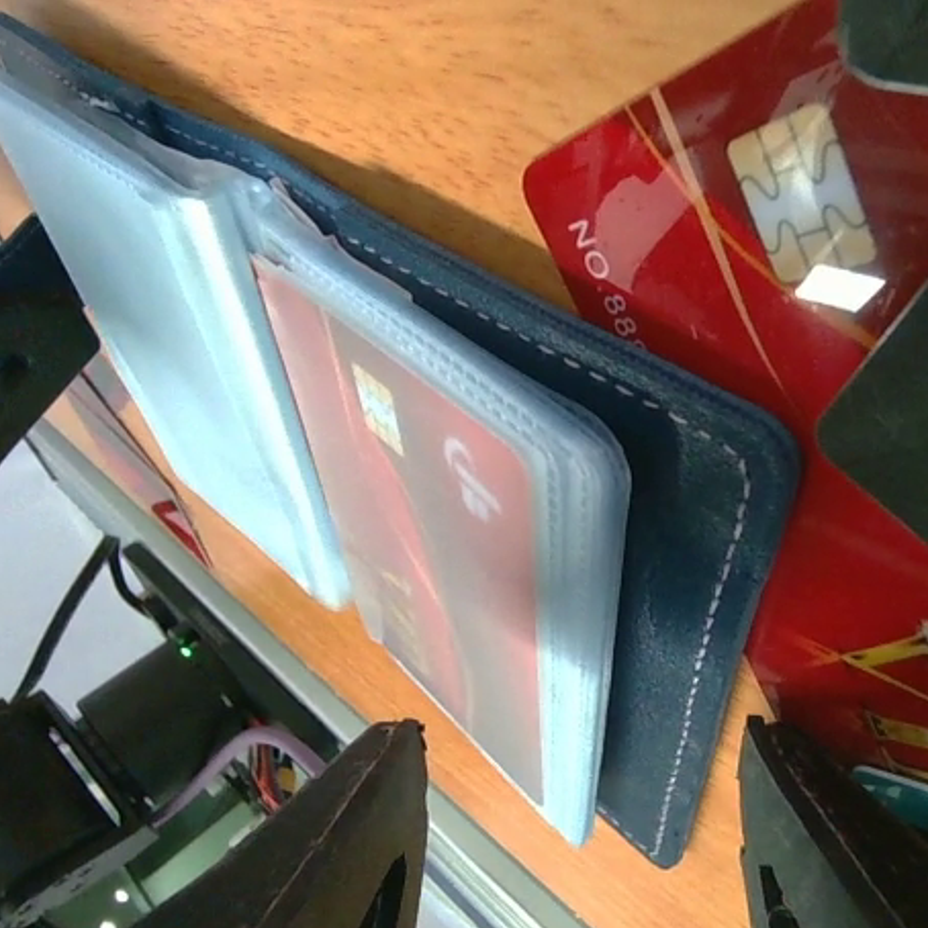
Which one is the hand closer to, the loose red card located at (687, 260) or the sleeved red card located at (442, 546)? the sleeved red card
